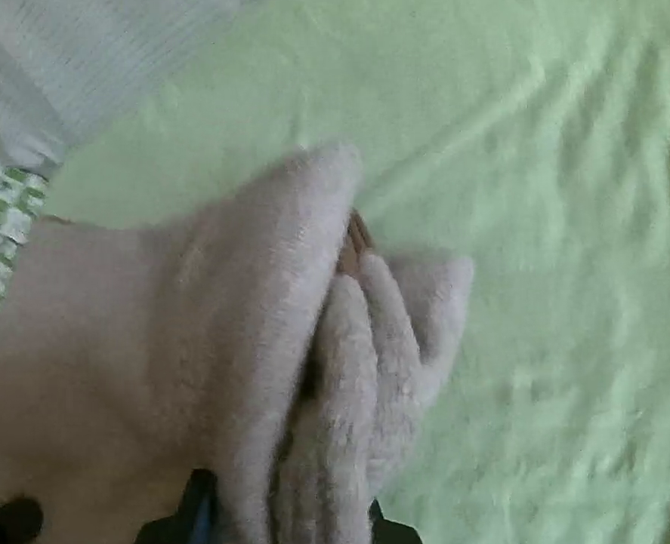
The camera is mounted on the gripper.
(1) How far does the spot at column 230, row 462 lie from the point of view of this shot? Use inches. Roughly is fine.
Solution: approximately 4 in
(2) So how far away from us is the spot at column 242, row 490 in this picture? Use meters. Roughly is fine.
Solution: approximately 0.09 m
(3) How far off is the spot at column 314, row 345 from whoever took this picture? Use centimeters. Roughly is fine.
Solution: approximately 11 cm
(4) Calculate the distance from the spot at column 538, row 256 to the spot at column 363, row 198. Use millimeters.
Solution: approximately 82 mm
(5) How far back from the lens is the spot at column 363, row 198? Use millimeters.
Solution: approximately 206 mm
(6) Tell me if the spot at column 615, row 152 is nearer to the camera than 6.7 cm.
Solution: no
